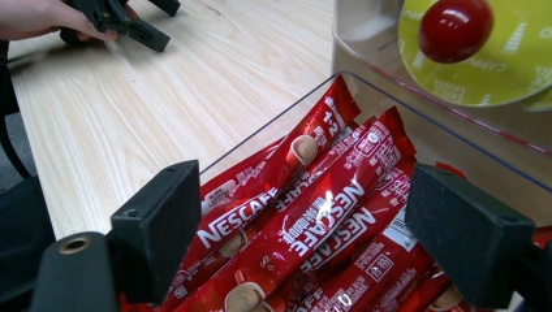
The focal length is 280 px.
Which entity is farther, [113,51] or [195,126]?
[113,51]

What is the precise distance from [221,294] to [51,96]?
0.326m

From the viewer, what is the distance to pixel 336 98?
15.3 centimetres

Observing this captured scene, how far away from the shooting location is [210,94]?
11.28 inches

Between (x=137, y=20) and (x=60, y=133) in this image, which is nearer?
(x=60, y=133)

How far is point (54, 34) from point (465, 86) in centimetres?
51.0

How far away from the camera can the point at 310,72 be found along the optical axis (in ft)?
0.972

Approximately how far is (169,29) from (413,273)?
401mm

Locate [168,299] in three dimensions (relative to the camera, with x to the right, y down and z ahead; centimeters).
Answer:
(-4.3, 5.8, 11.2)

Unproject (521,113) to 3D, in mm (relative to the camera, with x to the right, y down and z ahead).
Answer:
(81, -14, 93)

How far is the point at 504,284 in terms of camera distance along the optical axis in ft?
0.208

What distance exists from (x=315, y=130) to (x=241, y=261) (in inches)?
2.80

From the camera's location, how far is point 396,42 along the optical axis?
115mm

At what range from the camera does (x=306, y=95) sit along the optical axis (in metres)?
0.270

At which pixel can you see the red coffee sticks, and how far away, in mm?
[313, 221], 114 mm

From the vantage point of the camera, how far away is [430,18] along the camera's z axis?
7.4 centimetres

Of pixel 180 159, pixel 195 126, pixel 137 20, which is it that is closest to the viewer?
pixel 180 159

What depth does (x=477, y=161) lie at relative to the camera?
121 millimetres
